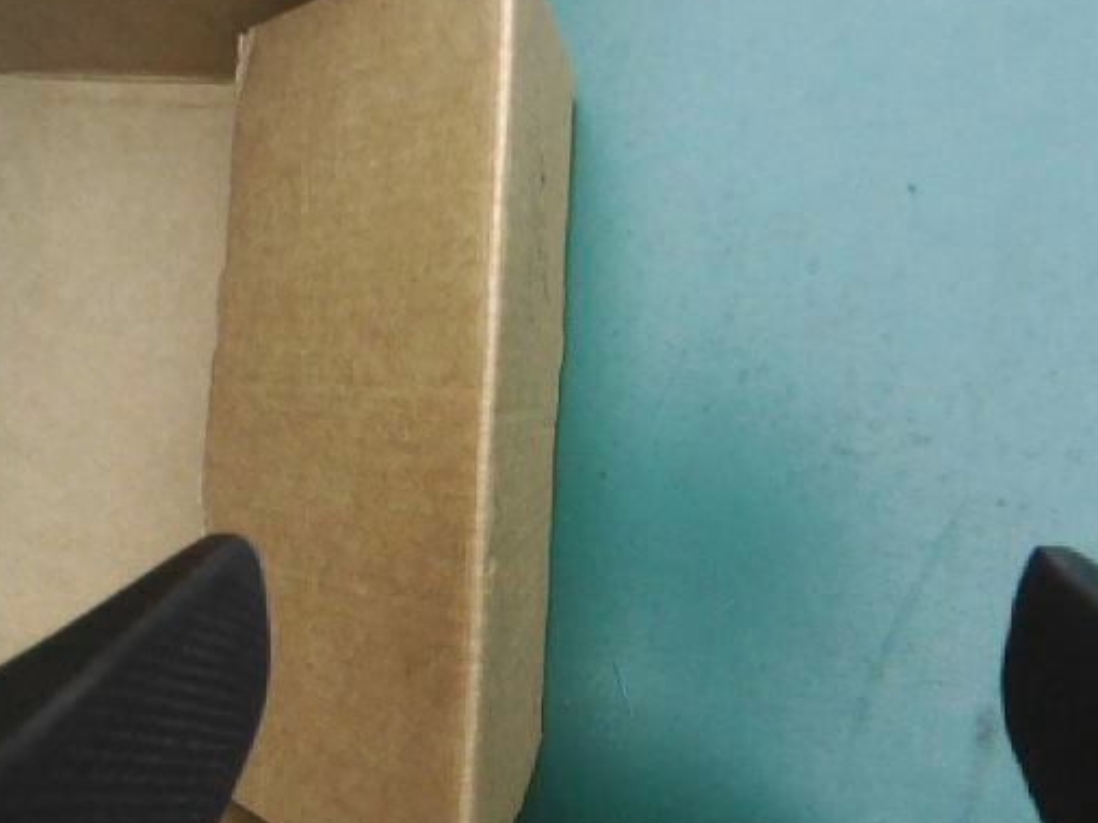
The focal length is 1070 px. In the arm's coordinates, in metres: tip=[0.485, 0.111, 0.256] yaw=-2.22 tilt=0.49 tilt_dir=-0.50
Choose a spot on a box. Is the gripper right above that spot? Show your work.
Box: at (157, 221)
Where the gripper would land: (676, 530)
Offset right in the image ≈ -0.149 m
Offset up in the image ≈ 0.084 m
Image right, in the arm's axes = (cos(yaw), sin(yaw)) = (cos(-2.22), sin(-2.22)) = (-0.605, -0.797)
Image up, in the arm's axes = (-sin(yaw), cos(yaw)) = (0.797, -0.605)
Move = offset right × image right + offset up × image up = -0.149 × (-0.605, -0.797) + 0.084 × (0.797, -0.605) = (0.157, 0.068) m
Target = tip + move = (0.485, 0.111) + (0.157, 0.068) = (0.642, 0.179) m
Length of the move = √(0.157² + 0.068²) = 0.171 m
Lined up (within 0.02 m)? 0.171 ≥ 0.02, so no
